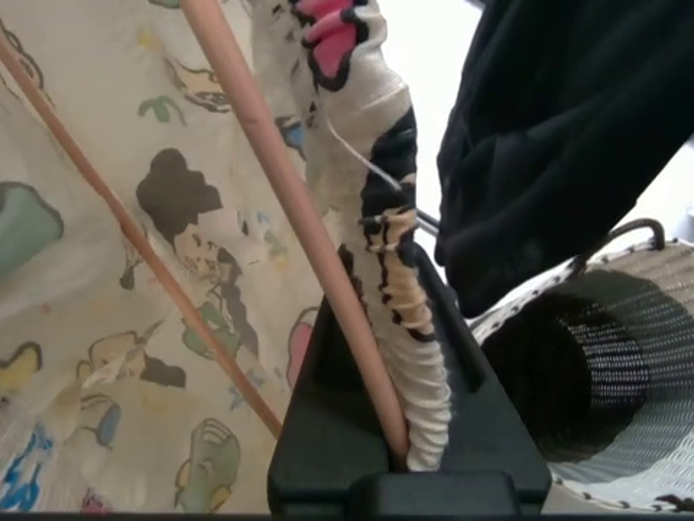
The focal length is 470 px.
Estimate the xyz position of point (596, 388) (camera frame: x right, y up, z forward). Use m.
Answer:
(0.558, -0.286, 1.044)

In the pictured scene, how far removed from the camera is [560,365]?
1.062 metres

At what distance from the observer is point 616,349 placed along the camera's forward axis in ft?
3.261

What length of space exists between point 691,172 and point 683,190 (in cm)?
5.6

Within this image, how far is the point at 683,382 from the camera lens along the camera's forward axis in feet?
2.824

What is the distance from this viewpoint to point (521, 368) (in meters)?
1.046

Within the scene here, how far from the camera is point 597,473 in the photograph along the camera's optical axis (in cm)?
76.9

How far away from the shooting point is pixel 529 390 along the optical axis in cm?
104.0

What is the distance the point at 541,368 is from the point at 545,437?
0.495 feet

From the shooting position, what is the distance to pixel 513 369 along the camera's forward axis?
1035mm

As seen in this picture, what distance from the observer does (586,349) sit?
1055mm

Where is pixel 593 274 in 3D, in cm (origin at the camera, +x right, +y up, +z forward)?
(44.3, -2.5, 84.1)

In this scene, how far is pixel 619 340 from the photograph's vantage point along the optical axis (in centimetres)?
98.0

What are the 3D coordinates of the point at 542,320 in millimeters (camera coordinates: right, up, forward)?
(441, -136, 1055)
